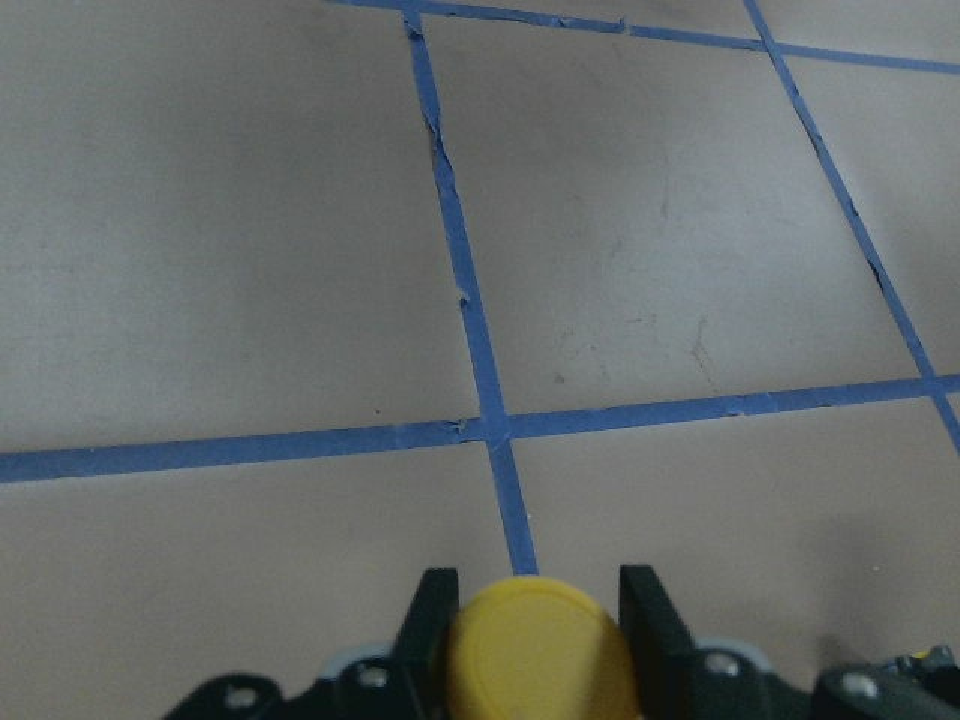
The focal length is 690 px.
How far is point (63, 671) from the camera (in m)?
0.204
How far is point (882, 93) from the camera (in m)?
0.460
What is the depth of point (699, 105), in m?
0.401
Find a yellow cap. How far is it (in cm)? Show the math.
Position in the image: (537, 653)
Opposite edges: (449, 648), (627, 648)
Size in pixels = 627 − 449 = 178 px
True size ≈ 3.5 cm
Depth = focal length × true size ÷ size in pixels = 690 × 3.5 ÷ 178 = 13.6 cm
